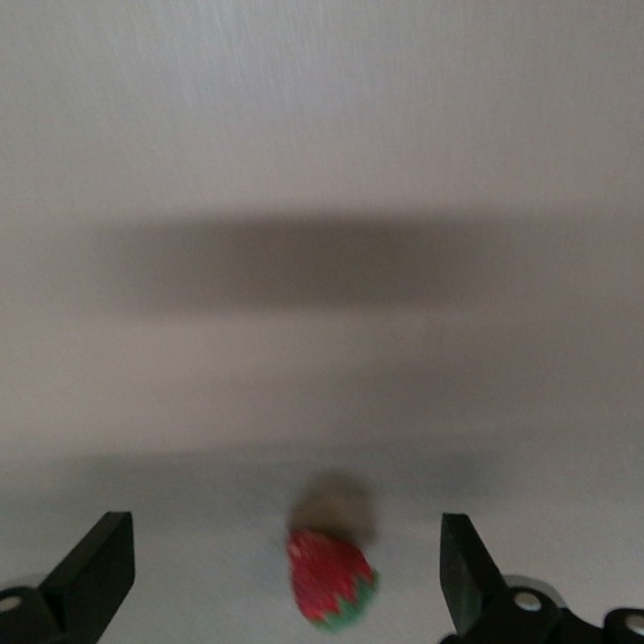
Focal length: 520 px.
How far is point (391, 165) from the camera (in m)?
0.154
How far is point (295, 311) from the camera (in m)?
0.168
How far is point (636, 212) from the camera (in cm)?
16.1
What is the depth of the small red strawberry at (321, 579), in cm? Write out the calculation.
Real span ≈ 2.8 cm
Endpoints: (291, 570), (370, 595)
Apparent span = √((370 − 291)² + (595 − 570)²) = 83 px
Depth = focal length × real span / apparent span = 520 × 2.8 / 83 = 17.5 cm
